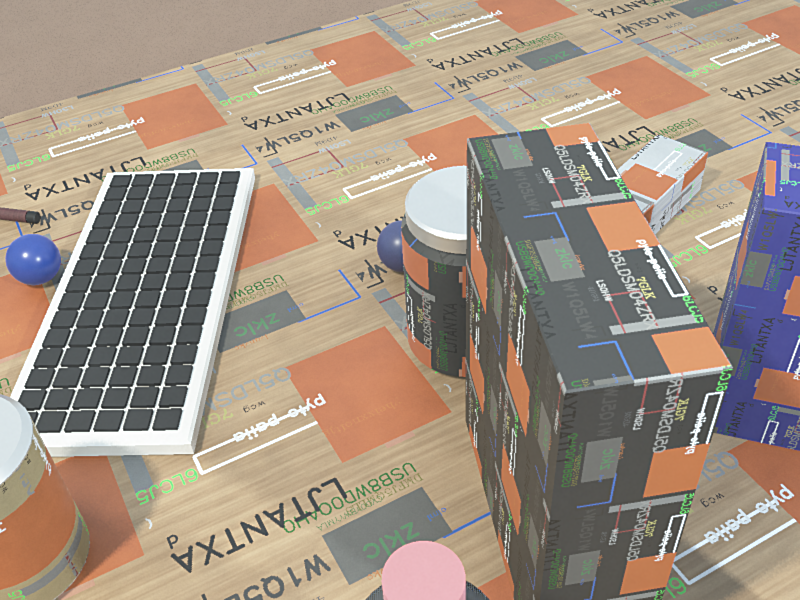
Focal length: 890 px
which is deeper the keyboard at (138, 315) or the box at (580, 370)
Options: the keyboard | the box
the keyboard
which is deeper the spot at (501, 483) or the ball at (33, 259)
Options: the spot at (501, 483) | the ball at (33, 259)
the ball at (33, 259)
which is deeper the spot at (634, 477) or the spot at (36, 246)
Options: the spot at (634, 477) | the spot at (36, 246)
the spot at (36, 246)
